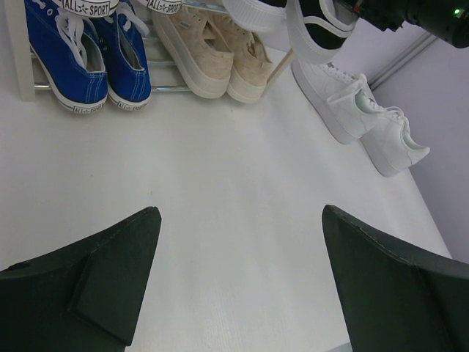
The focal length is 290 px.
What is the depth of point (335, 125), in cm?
70.7
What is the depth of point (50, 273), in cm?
6.6
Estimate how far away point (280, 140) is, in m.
0.618
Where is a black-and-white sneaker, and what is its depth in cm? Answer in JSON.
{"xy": [321, 25], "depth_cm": 37.6}
